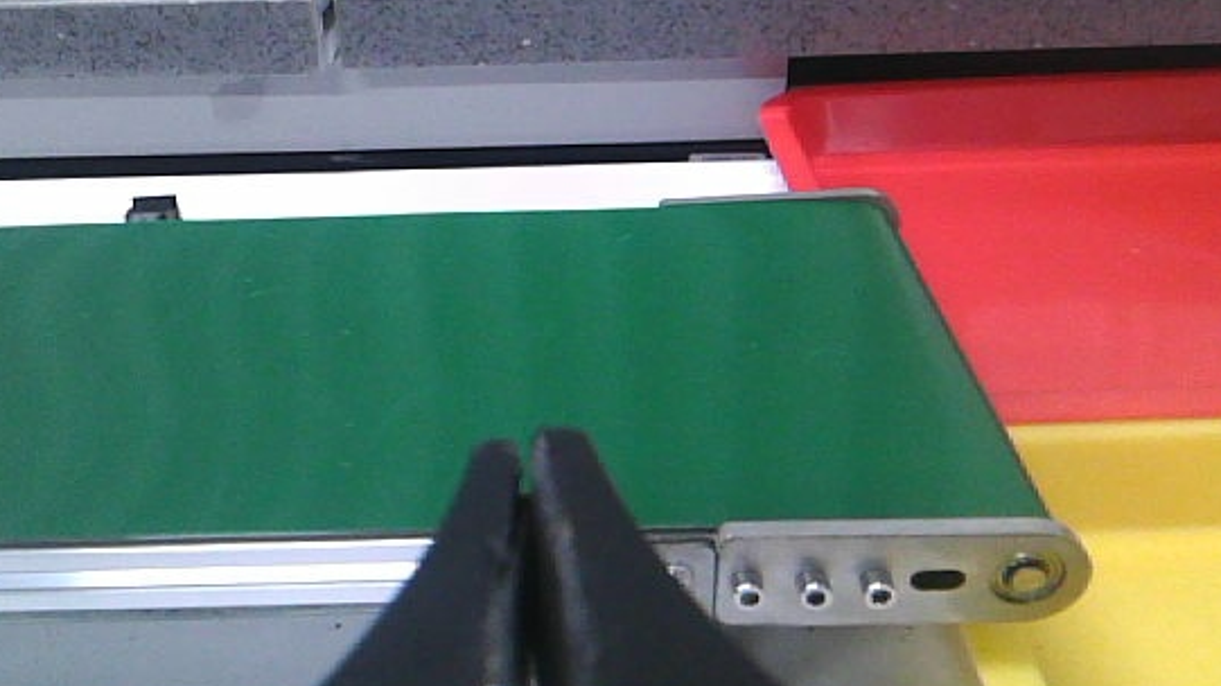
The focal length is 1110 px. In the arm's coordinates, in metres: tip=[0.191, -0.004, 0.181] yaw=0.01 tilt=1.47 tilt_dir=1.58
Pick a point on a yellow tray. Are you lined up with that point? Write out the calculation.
Yellow tray: at (1156, 610)
Spot straight below the gripper: below the image
Gap right in the image: about 0.165 m
Gap up in the image: about 0.138 m
Image right, in the arm's axes = (cos(yaw), sin(yaw)) = (cos(0.01), sin(0.01)) = (1.000, 0.010)
Image up, in the arm's axes = (-sin(yaw), cos(yaw)) = (-0.010, 1.000)
Move = gap right * image right + gap up * image up = 0.165 * (1.000, 0.010) + 0.138 * (-0.010, 1.000) = (0.164, 0.140) m
Goal = tip + move = (0.191, -0.004) + (0.164, 0.140) = (0.355, 0.136) m
Length of the move = sqrt(0.164^2 + 0.140^2) = 0.216 m
Lined up (within 0.02 m)? 0.216 >= 0.02, so no
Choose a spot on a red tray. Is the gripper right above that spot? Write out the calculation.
Red tray: at (1023, 222)
Spot straight below the gripper: below the image
Gap right in the image: about 0.214 m
Gap up in the image: about 0.353 m
Image right, in the arm's axes = (cos(yaw), sin(yaw)) = (cos(0.01), sin(0.01)) = (1.000, 0.010)
Image up, in the arm's axes = (-sin(yaw), cos(yaw)) = (-0.010, 1.000)
Move = gap right * image right + gap up * image up = 0.214 * (1.000, 0.010) + 0.353 * (-0.010, 1.000) = (0.210, 0.355) m
Goal = tip + move = (0.191, -0.004) + (0.210, 0.355) = (0.401, 0.351) m
Length of the move = sqrt(0.210^2 + 0.355^2) = 0.412 m
Lined up (within 0.02 m)? 0.412 >= 0.02, so no
